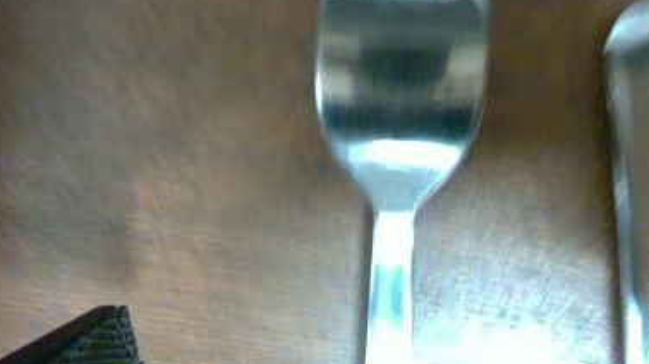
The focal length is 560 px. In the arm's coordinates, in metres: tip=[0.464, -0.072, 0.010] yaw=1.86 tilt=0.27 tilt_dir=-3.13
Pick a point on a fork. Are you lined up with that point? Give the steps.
Fork: at (402, 24)
Where the gripper would land: (388, 292)
Offset right in the picture ~ 0.002 m
Offset up in the picture ~ 0.053 m
Picture right, in the arm's axes = (cos(yaw), sin(yaw)) = (cos(1.86), sin(1.86)) = (-0.285, 0.958)
Picture up, in the arm's axes = (-sin(yaw), cos(yaw)) = (-0.958, -0.285)
Move = offset right * picture right + offset up * picture up = 0.002 * (-0.285, 0.958) + 0.053 * (-0.958, -0.285) = (-0.051, -0.013) m
Goal = tip + move = (0.464, -0.072) + (-0.051, -0.013) = (0.413, -0.085) m
Length of the move = sqrt((-0.051)**2 + (-0.013)**2) = 0.053 m
Lined up (within 0.02 m)? 0.053 >= 0.02, so no
